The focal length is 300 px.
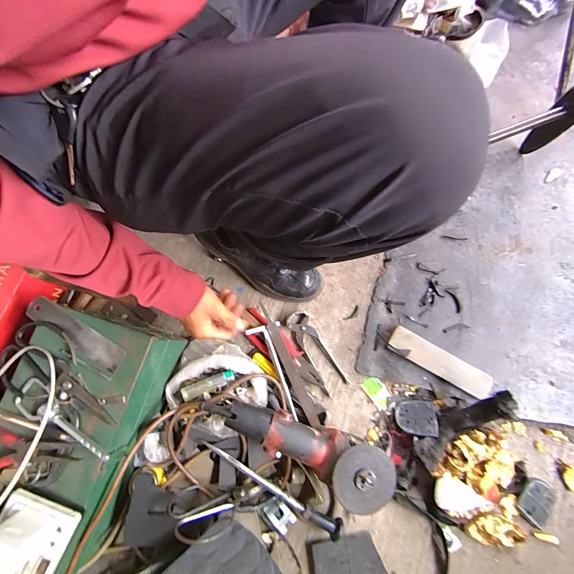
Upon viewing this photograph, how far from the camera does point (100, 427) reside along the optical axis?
0.394 m

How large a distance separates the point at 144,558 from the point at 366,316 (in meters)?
0.512

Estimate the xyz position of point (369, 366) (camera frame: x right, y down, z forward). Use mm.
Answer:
(150, 144, 541)

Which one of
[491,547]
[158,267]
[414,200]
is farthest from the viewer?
[491,547]

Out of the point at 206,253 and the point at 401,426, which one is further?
the point at 206,253

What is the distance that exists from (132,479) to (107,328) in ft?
0.796

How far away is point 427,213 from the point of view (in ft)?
0.587

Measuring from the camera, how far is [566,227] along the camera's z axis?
581mm

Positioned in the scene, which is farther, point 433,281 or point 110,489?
point 433,281

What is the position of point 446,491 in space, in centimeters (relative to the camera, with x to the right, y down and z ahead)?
(24.5, 31.4, 45.8)

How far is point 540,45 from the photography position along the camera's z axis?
67.8 cm

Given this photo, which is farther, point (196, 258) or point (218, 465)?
point (196, 258)

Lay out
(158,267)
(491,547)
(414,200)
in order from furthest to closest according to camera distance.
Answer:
(491,547), (158,267), (414,200)

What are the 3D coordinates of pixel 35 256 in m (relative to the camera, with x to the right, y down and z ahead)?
(-0.246, -0.030, 0.293)

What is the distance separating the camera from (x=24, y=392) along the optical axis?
393mm

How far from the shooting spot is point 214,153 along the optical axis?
0.652 ft

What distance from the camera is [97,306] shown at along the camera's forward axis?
57.3 centimetres

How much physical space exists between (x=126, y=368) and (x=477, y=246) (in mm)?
641

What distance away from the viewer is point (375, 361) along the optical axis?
542 mm

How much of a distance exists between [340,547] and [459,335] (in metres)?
0.401

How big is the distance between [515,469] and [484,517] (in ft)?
0.302

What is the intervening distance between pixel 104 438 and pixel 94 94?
0.392m

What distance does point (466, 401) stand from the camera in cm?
50.7
